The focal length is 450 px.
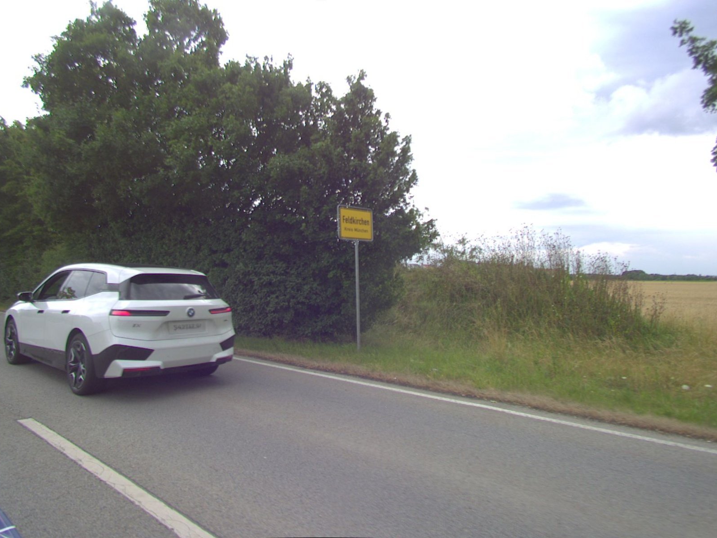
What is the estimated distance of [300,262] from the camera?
35.4ft

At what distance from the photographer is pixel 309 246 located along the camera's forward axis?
36.7ft

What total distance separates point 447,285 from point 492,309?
8.54ft

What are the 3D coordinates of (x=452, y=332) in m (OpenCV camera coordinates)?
(2.68, 1.77, 13.08)

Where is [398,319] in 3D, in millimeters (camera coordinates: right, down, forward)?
(1231, 1560, 14235)

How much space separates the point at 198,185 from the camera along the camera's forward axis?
11108mm

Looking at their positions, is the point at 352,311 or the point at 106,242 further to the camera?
the point at 106,242

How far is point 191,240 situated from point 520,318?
9.46 m

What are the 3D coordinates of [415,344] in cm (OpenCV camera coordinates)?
(158, 206, 1268)

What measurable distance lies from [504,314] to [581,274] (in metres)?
2.96

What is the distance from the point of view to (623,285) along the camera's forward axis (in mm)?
11547

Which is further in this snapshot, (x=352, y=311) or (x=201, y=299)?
(x=352, y=311)

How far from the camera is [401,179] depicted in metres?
10.3

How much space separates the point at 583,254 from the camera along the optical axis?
1351cm

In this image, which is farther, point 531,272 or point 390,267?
point 531,272

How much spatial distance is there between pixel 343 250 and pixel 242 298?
19.1 ft

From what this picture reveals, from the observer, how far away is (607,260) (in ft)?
42.0

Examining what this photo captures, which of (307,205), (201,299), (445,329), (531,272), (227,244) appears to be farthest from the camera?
(531,272)

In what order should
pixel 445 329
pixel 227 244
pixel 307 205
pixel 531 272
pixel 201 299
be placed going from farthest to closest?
pixel 531 272, pixel 445 329, pixel 227 244, pixel 307 205, pixel 201 299

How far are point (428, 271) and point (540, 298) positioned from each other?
444cm

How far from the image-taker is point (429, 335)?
13.1 meters

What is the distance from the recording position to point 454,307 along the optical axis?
47.4ft

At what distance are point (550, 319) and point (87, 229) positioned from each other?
1622cm
